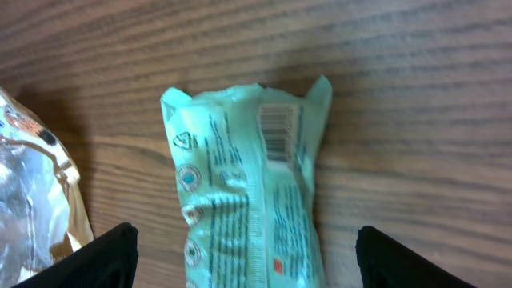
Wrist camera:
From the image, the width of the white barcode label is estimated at 14 mm.
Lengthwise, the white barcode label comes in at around 26 mm.
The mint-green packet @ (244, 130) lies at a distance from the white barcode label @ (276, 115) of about 15 mm.
